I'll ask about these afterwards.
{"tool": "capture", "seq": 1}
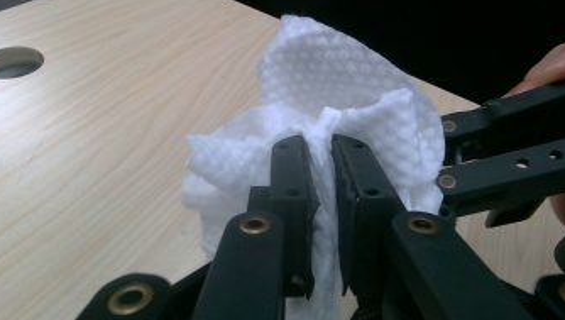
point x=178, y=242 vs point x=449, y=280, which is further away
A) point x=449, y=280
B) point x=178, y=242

B

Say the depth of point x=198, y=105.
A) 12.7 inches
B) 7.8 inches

A

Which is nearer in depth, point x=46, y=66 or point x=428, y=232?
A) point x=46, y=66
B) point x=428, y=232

B

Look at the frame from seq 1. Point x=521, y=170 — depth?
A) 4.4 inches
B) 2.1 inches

A

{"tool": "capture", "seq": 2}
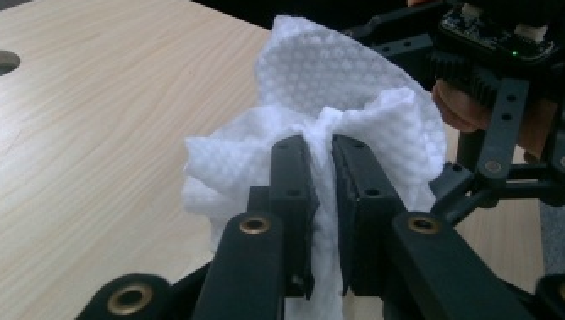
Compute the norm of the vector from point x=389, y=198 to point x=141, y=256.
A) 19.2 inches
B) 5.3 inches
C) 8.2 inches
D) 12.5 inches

C

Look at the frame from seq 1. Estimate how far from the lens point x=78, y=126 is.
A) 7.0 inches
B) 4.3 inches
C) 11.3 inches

C

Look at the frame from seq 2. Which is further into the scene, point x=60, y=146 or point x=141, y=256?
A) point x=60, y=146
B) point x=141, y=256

A

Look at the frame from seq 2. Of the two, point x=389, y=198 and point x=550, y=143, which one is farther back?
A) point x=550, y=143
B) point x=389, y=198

A

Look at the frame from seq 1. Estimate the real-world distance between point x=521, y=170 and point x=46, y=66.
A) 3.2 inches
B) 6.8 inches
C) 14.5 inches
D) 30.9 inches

C

